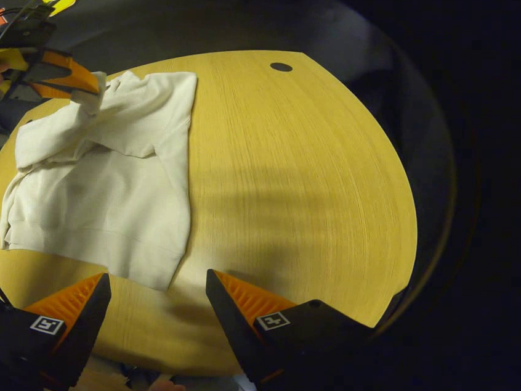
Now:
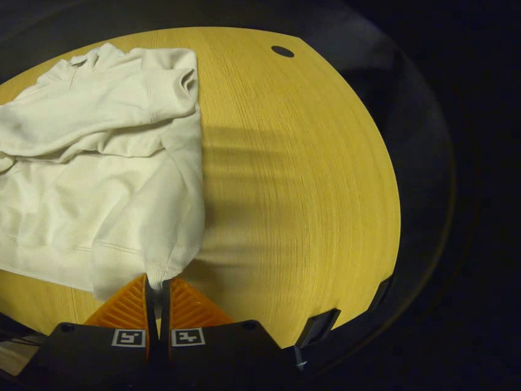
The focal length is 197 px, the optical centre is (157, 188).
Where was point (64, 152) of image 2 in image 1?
[77, 154]
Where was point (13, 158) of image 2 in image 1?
[39, 159]
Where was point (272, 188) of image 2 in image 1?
[252, 185]
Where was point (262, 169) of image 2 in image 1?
[243, 168]
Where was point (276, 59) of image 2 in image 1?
[273, 74]
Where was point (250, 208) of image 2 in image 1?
[228, 202]
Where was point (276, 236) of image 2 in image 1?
[255, 232]
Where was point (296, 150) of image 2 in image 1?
[281, 150]
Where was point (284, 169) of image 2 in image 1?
[266, 168]
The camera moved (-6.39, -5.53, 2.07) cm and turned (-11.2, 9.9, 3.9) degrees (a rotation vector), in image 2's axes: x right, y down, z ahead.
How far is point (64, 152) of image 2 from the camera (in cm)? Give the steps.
Match in image 1: (77, 154)
Lens distortion: too large to triangulate
Depth ≈ 24.6 cm
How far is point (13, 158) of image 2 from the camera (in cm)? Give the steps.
Match in image 1: (39, 159)
Lens distortion: too large to triangulate
Depth ≈ 27.0 cm
